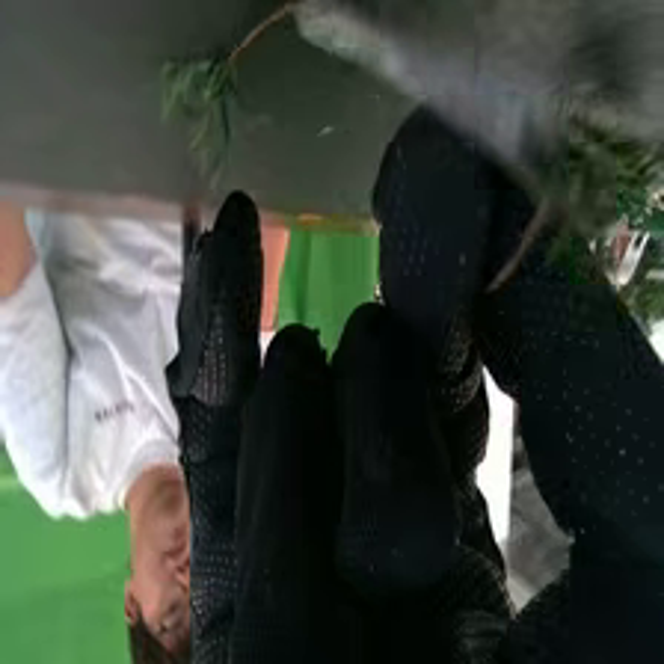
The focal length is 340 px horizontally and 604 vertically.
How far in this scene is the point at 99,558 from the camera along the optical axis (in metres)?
1.121

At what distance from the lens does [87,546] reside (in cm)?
110.3

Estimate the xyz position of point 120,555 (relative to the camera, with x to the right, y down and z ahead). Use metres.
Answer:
(-0.746, 0.440, 1.151)

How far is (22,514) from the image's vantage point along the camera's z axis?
1.018m

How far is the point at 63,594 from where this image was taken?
107.4 centimetres

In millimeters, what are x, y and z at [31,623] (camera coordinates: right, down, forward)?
(-944, 514, 1035)

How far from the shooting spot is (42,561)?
104.6 centimetres

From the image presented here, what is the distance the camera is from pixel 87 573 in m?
1.105

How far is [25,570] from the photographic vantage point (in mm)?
1025

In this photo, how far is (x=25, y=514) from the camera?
1021 mm

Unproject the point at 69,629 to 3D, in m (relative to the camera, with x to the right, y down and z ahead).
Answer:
(-0.867, 0.551, 1.084)

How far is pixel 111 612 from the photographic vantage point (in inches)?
44.95
